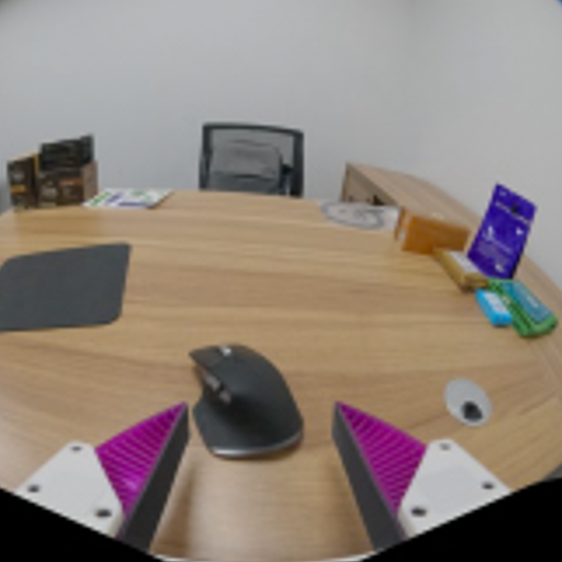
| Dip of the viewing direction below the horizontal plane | 32° |
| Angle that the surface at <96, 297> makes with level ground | 1° |
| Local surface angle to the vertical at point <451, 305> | 90° |
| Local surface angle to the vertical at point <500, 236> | 11° |
